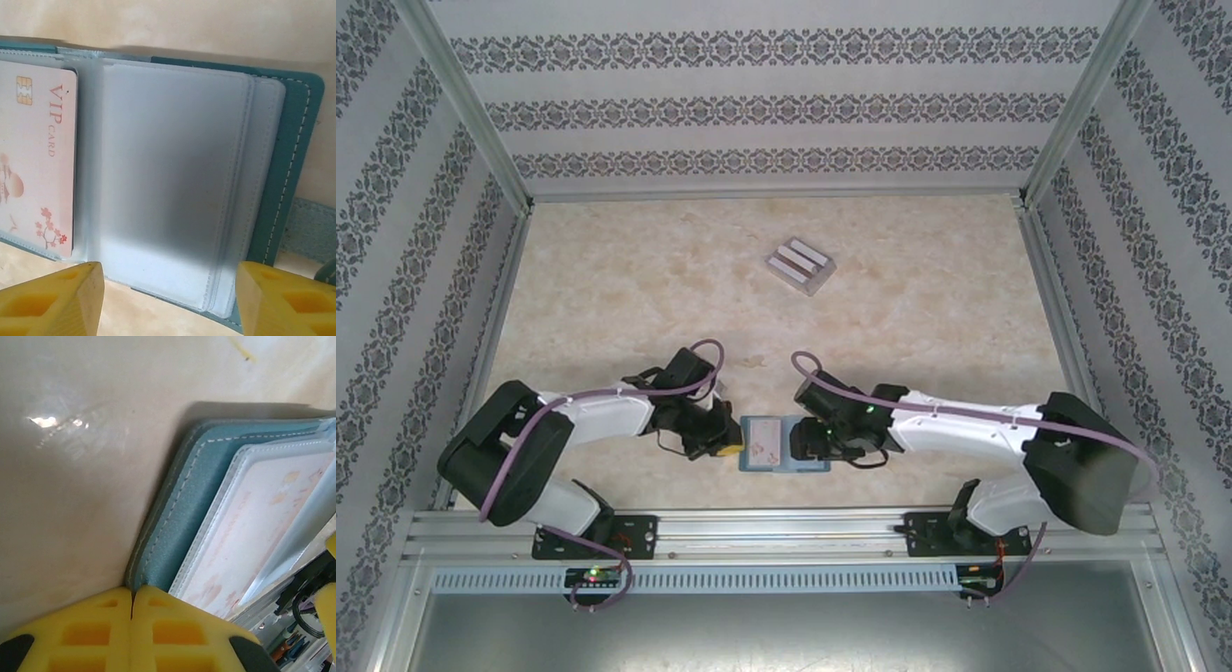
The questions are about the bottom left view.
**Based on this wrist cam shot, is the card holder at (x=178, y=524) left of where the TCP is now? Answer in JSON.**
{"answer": false}

